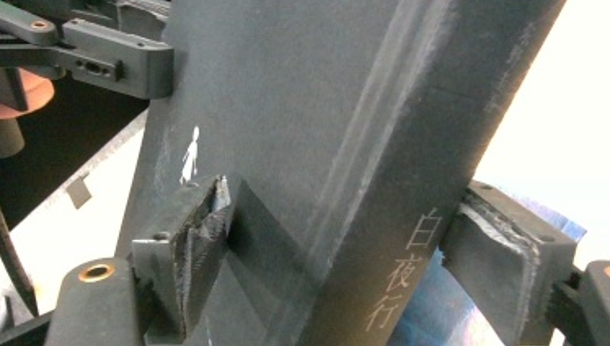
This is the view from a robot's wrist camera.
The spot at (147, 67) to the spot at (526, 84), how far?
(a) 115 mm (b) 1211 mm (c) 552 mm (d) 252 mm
d
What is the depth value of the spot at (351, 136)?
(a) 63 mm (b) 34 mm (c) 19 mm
a
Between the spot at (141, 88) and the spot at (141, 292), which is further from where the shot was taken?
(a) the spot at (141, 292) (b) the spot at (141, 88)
b
